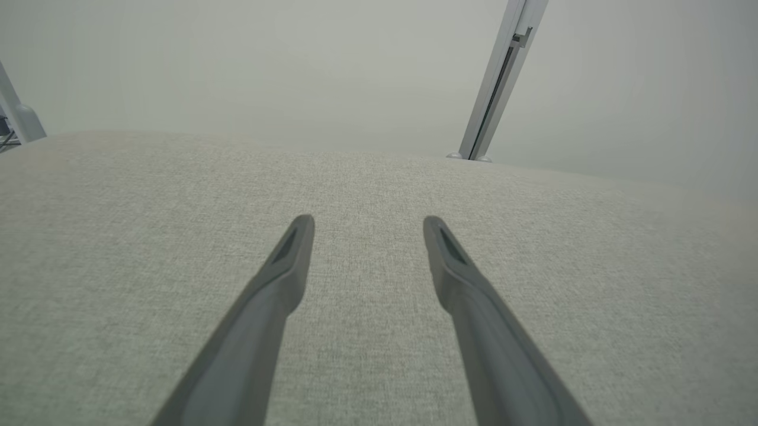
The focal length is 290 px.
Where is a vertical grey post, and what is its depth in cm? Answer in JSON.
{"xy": [522, 16], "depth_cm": 50.4}
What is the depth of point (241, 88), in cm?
57.2
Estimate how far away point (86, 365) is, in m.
0.120
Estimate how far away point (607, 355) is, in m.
0.152
